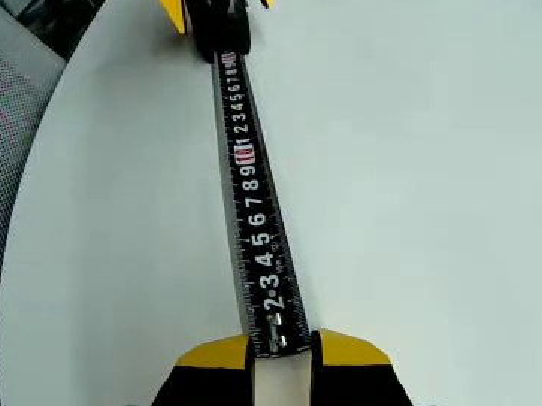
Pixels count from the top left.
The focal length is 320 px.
The black tape measure lies at roughly 4.5 in from the camera.
The black tape measure has a width of 0.9 in.
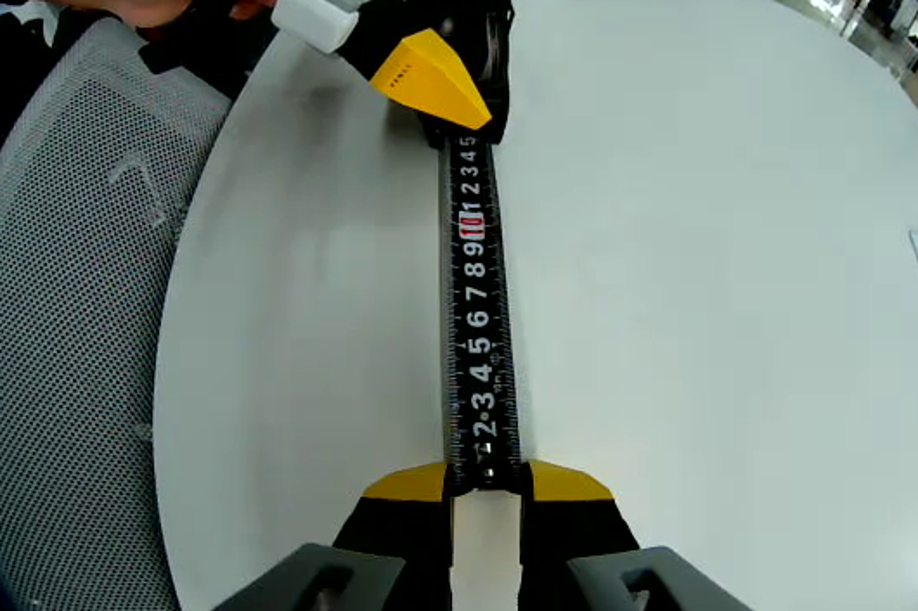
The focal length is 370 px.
The tape measure lies at roughly 4.7 in from the camera.
The tape measure has a width of 0.8 in.
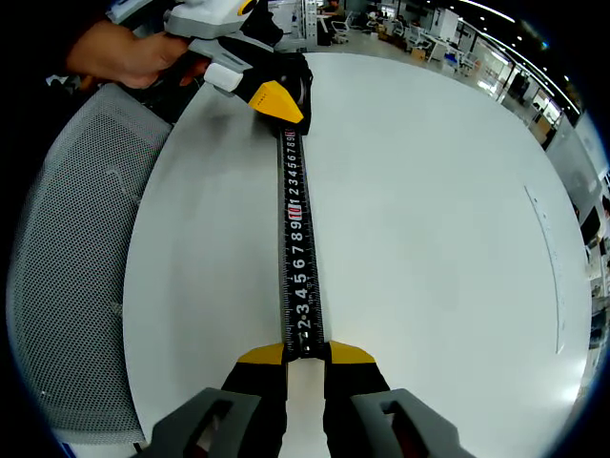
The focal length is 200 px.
The black tape measure lies at roughly 4.5 in from the camera.
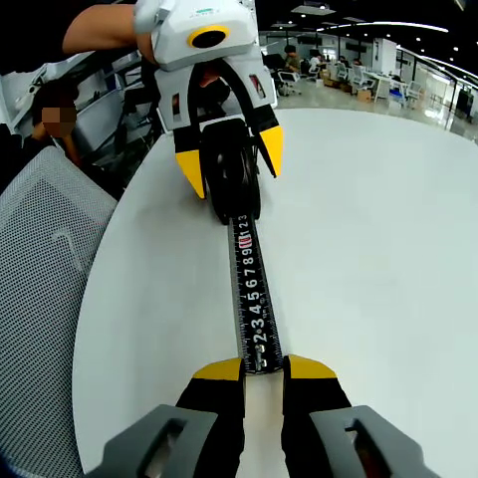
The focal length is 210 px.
The black tape measure lies at roughly 4.5 in from the camera.
